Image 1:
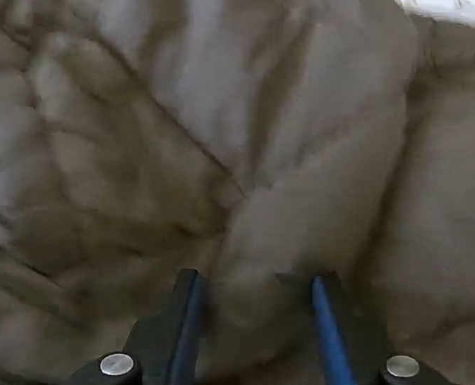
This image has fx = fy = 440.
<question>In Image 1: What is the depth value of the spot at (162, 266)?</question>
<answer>13.6cm</answer>
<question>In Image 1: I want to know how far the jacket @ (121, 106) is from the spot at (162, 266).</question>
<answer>6.2cm</answer>
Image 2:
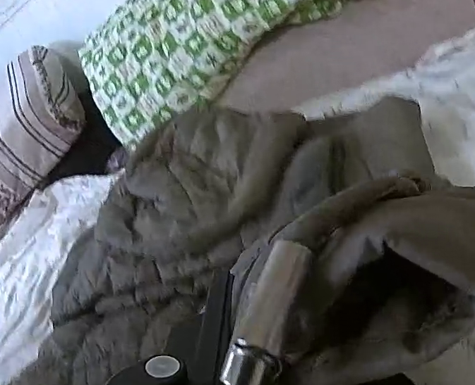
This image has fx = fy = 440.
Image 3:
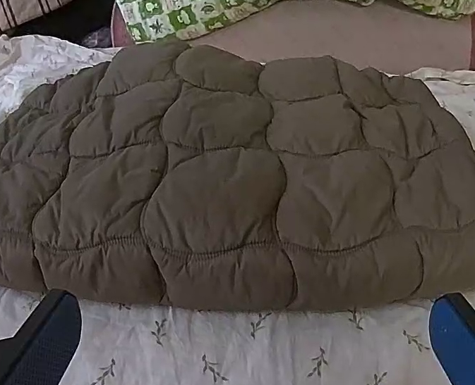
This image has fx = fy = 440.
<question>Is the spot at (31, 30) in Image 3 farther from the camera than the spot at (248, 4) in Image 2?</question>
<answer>Yes</answer>
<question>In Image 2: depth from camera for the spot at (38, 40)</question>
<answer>104.6cm</answer>
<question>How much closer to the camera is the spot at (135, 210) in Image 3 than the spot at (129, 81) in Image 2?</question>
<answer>42.8cm</answer>
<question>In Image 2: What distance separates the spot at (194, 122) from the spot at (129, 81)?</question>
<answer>24.9cm</answer>
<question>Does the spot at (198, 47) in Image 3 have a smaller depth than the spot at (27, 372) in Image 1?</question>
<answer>No</answer>
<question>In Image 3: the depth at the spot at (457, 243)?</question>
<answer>30.9cm</answer>
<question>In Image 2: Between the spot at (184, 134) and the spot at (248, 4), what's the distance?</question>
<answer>22.6cm</answer>
